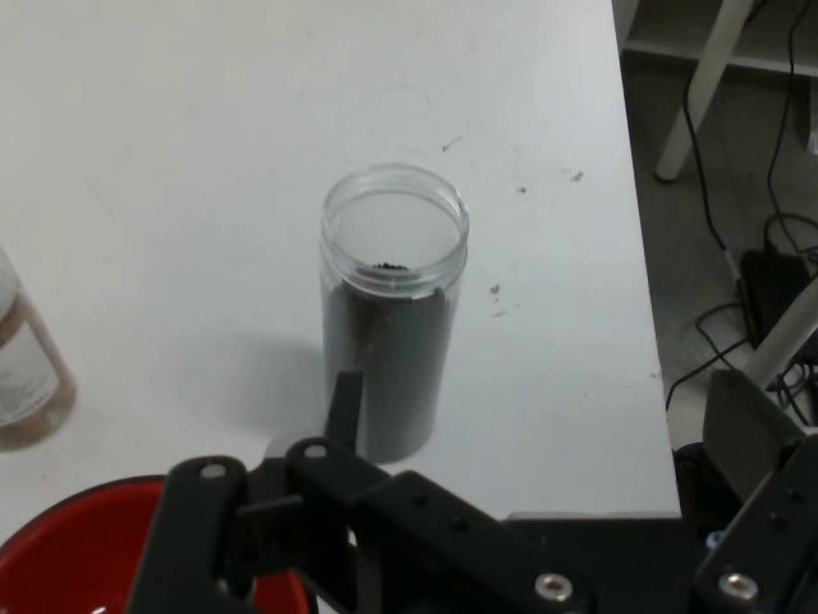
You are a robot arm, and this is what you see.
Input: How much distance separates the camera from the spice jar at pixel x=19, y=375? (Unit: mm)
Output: 393 mm.
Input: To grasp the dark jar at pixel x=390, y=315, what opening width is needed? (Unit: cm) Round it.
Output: The dark jar at pixel x=390, y=315: about 6 cm.
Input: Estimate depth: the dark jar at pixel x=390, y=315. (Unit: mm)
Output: The camera is 327 mm from the dark jar at pixel x=390, y=315.
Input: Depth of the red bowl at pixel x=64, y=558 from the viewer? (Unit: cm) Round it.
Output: The red bowl at pixel x=64, y=558 sits about 36 cm away.
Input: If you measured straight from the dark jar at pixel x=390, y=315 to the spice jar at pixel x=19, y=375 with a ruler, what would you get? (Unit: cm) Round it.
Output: Looks like 20 cm.
